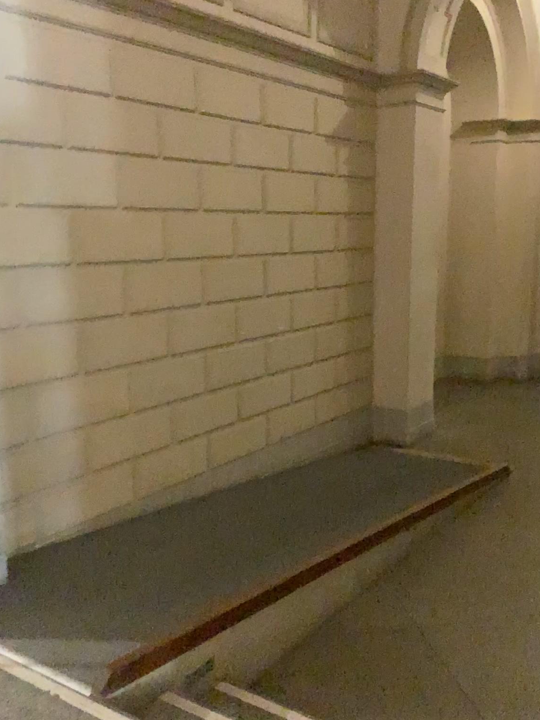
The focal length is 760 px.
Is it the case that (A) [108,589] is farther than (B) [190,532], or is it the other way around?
(B) [190,532]

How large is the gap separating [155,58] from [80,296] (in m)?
1.42

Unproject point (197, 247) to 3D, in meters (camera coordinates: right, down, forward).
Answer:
(-0.44, -0.68, 4.65)

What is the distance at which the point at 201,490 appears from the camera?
4.89 metres

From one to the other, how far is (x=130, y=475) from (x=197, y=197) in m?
1.70

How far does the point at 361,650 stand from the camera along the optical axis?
3474mm

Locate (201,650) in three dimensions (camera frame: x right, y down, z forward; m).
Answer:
(-0.26, 1.12, 2.90)

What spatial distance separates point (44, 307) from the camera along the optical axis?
375 centimetres

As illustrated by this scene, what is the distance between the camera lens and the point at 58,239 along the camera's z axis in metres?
3.79

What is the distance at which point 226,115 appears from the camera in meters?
4.75

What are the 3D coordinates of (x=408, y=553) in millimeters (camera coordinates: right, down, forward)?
(813, 1142, 4439)

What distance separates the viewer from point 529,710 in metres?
3.00

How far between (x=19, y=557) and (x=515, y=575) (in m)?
2.64

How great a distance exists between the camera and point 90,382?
4.04 metres

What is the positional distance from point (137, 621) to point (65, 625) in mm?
278

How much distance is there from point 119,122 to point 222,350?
154cm

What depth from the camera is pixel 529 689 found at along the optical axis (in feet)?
10.3

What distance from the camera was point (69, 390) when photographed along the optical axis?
12.9 feet

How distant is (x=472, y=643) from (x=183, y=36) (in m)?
3.59
